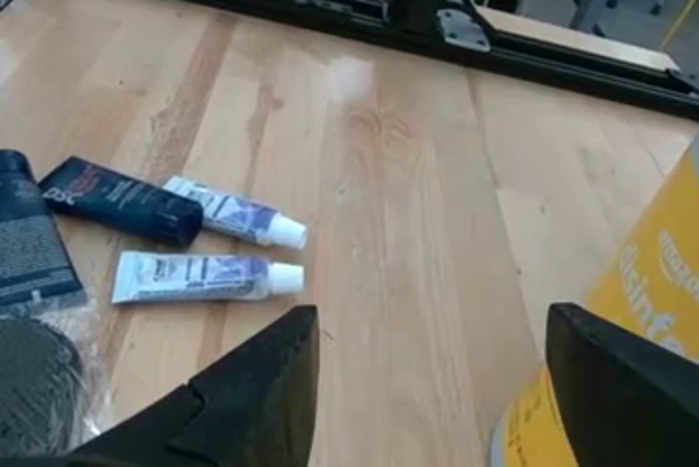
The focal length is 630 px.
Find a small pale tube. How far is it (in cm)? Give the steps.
Location: (155, 278)
Endpoints: (117, 278), (303, 278)
Apparent span = 303 − 117 = 186 px
Real span ≈ 10.0 cm
Depth = focal length × real span / apparent span = 630 × 10.0 / 186 = 33.9 cm
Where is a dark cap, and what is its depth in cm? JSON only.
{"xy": [0, 161], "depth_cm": 35.0}
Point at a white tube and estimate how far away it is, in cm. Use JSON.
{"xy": [241, 217], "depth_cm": 38.2}
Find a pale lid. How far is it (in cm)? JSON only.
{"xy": [283, 274], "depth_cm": 35.3}
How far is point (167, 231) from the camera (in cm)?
35.9
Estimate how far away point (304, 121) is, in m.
0.508
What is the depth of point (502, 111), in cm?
60.9
